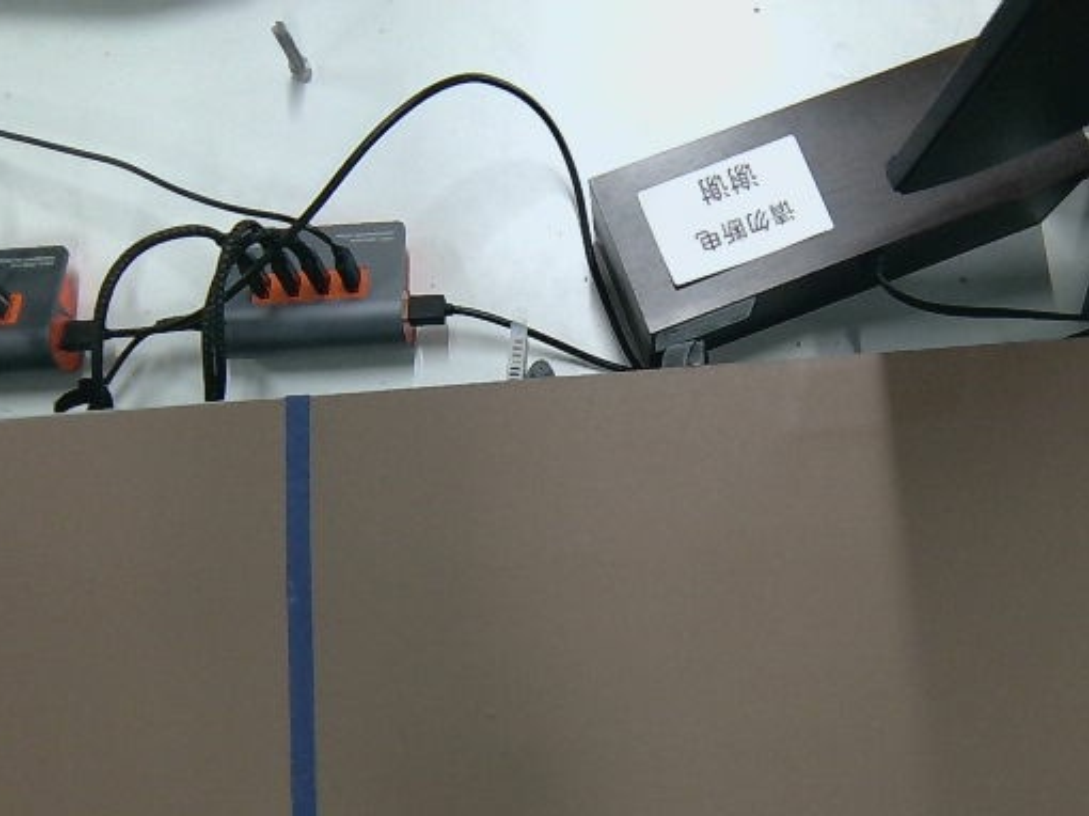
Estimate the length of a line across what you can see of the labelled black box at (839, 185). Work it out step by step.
Actual size: about 9.0 cm
Endpoints: (809, 101), (874, 280)
Size in the image = sqrt((874 - 809)^2 + (280 - 101)^2) = 190 px
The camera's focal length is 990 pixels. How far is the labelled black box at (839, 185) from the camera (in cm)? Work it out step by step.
Distance = focal length * actual size / size in the image = 990 * 9.0 / 190 = 46.9 cm
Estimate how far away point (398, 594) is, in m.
0.404
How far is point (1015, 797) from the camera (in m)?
0.395
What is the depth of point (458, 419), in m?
0.413
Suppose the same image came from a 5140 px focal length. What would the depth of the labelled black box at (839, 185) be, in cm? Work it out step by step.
Distance = focal length * actual size / size in the image = 5140 * 9.0 / 190 = 243.5 cm
